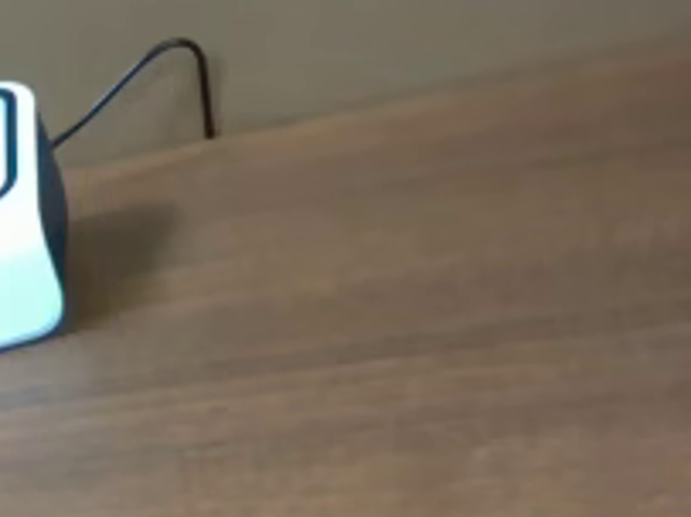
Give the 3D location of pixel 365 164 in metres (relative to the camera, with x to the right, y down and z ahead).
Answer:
(0.008, -0.048, 0.573)

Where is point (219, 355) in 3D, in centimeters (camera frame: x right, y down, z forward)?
(-5.2, 4.0, 45.6)

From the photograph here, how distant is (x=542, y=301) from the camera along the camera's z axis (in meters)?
0.445

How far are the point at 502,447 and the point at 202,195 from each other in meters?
0.254

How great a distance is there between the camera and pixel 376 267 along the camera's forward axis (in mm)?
490

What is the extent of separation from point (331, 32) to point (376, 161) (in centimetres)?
8.7

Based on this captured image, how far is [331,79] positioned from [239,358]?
225mm

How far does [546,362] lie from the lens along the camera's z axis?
0.413 meters

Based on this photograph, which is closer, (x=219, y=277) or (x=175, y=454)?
(x=175, y=454)

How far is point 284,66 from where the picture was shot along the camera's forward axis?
620mm

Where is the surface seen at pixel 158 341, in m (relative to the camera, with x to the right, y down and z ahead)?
(-0.081, 0.036, 0.474)

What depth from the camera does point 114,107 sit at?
0.631 m

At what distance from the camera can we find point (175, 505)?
38.5 centimetres

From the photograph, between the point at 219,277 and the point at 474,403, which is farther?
the point at 219,277

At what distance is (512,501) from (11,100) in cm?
30.9

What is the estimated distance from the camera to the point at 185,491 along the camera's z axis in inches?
15.39

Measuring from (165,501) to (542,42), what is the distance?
345 mm

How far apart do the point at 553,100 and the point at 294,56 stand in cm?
13.8

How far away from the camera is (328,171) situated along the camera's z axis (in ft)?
1.883

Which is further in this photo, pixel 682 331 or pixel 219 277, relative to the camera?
pixel 219 277

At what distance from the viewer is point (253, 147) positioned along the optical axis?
61.8 cm
